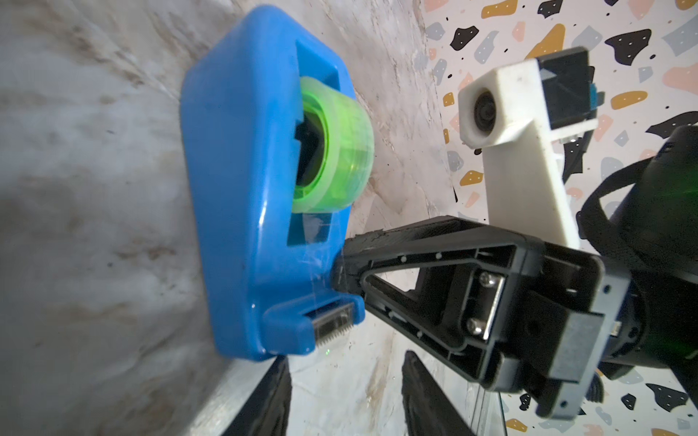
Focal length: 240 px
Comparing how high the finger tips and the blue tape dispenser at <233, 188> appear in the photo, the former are lower.
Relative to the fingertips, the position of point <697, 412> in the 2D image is lower.
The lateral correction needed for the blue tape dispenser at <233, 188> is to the left.
